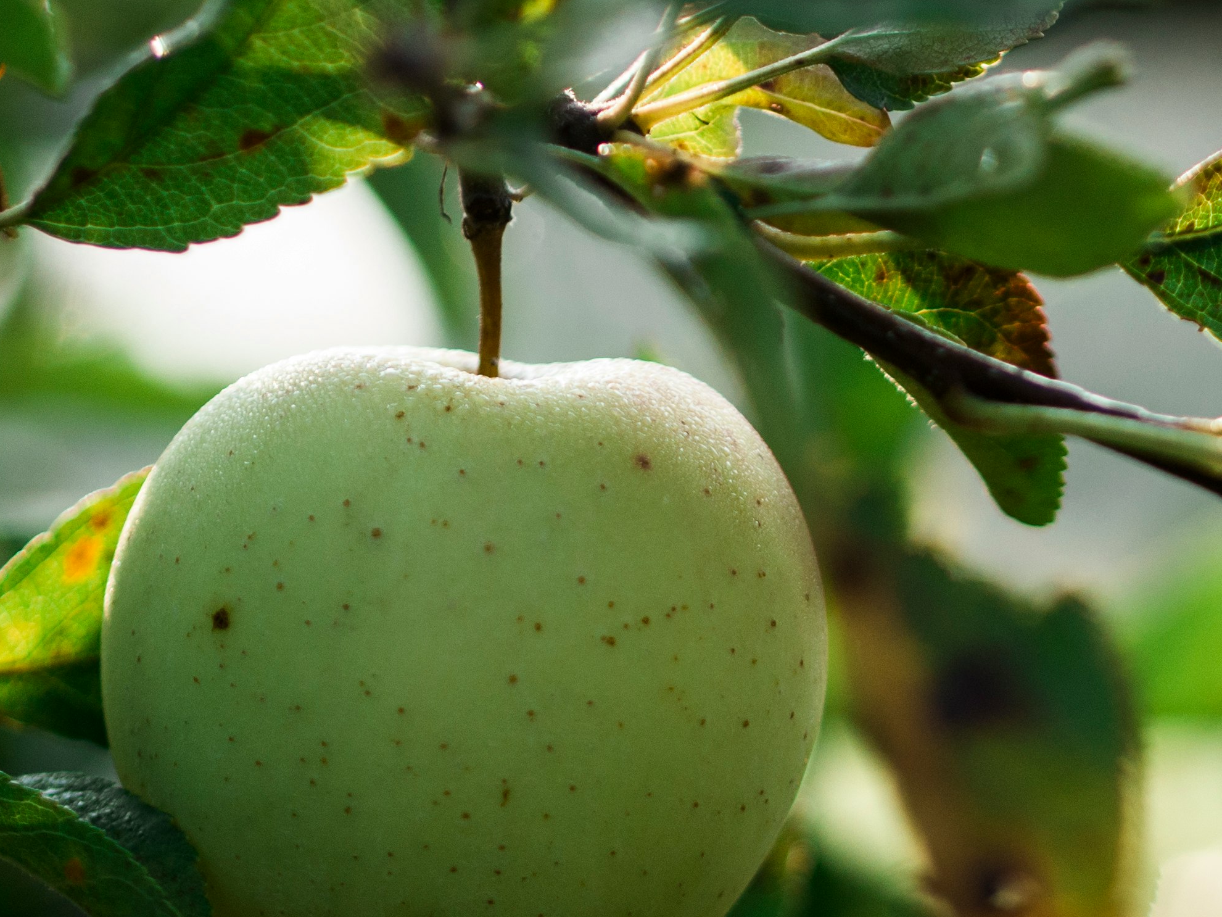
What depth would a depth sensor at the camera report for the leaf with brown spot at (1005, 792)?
285 mm.
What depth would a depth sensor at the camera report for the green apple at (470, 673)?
291 mm.
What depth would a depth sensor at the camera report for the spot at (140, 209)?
287 mm.
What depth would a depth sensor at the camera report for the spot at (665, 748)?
298 mm.
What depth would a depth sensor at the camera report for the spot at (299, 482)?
295 mm.
